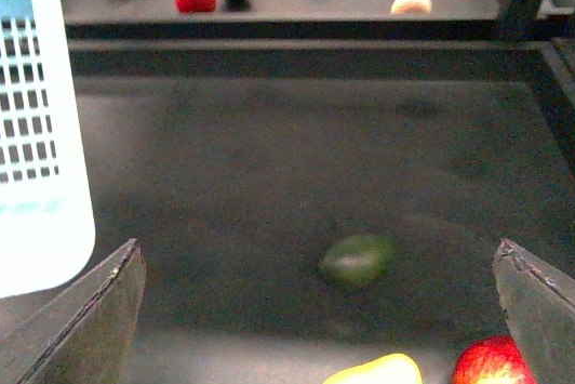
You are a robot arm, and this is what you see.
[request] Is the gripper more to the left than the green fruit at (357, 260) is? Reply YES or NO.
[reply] YES.
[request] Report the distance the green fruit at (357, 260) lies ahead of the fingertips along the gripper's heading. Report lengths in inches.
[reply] 11.2 in.
